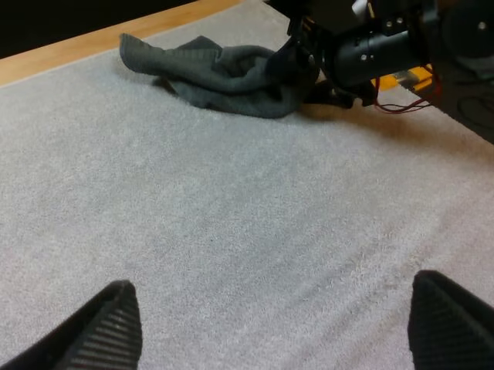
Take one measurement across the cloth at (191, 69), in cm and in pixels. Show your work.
True size ~ 24.4 cm
Opposite edges: (121, 57), (309, 91)
Size in the image = sqrt((309 - 121)**2 + (91 - 57)**2) = 191 px
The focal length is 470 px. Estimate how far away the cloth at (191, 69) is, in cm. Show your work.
Distance = focal length * true size / size in the image = 470 * 24.4 / 191 = 60.0 cm
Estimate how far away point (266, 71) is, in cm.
58.4
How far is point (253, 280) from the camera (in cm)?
45.3
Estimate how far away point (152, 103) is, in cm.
59.8
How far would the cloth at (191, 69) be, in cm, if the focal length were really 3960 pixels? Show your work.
Distance = focal length * true size / size in the image = 3960 * 24.4 / 191 = 505.9 cm
